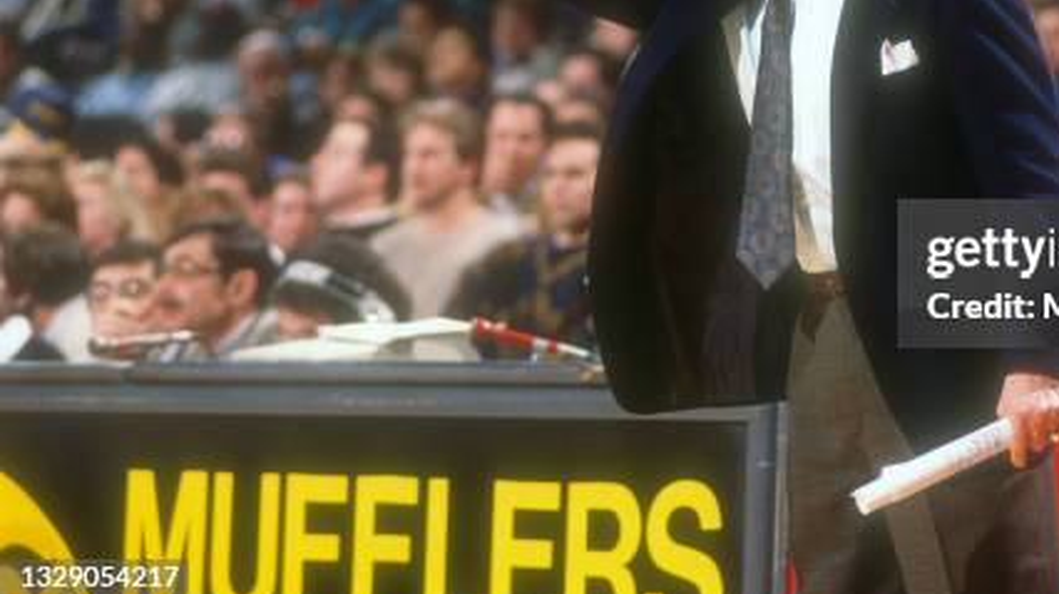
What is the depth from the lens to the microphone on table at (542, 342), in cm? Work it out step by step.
Edges: (471, 326), (598, 361)
Actual size across the view ≈ 23.4 cm
Size in pixels = √((598 − 471)² + (361 − 326)²) = 132 px
Focal length ≈ 4980 px
Depth = focal length × actual size / size in pixels = 4980 × 23.4 / 132 = 882.8 cm
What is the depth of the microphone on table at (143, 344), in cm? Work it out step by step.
Edges: (89, 350), (196, 340)
Actual size across the view ≈ 20.9 cm
Size in pixels = √((196 − 89)² + (350 − 340)²) = 107 px
Depth = focal length × actual size / size in pixels = 4980 × 20.9 / 107 = 972.7 cm
